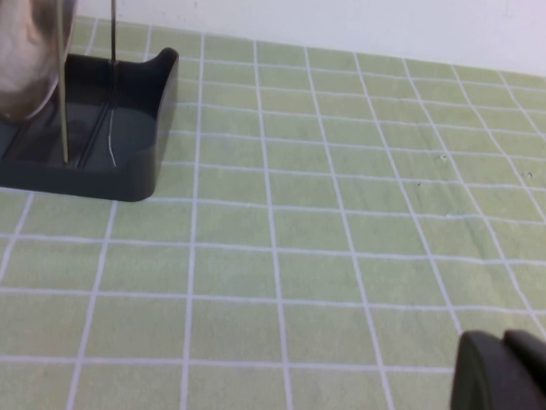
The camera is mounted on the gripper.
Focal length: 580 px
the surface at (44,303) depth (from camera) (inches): 11.8
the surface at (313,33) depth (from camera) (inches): 22.9
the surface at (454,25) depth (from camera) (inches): 22.9
